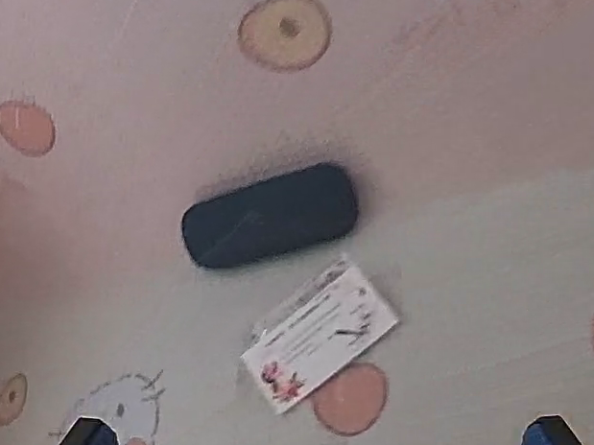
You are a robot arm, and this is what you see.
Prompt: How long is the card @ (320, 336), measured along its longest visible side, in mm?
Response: 114 mm

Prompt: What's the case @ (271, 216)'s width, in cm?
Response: 6.7 cm

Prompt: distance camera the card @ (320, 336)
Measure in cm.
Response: 42.8 cm

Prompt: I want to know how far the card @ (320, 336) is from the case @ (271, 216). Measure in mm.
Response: 107 mm

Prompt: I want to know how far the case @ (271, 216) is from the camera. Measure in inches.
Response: 18.5 in

